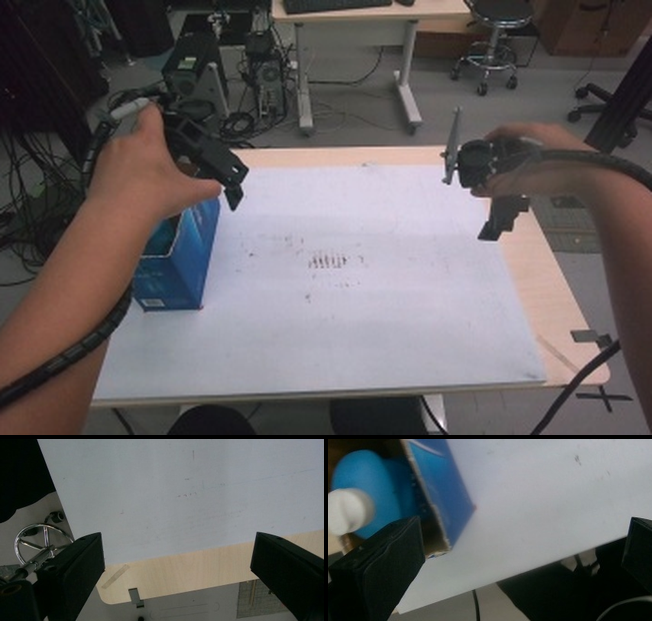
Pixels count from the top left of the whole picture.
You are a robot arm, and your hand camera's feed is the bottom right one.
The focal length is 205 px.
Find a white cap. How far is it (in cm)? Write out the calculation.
Pixel: (346, 510)
Edges: (336, 490), (356, 529)
Size in the image = sqrt((356 - 336)^2 + (529 - 490)^2) = 44 px
Physical size ≈ 3.1 cm
Depth = focal length * physical size / size in the image = 205 * 3.1 / 44 = 14.4 cm
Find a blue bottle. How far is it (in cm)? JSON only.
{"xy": [372, 489], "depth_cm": 16.7}
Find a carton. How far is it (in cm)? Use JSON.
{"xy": [439, 480], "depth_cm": 22.6}
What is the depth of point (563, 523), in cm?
36.0
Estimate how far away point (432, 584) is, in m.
0.384
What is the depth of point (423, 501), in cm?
22.9
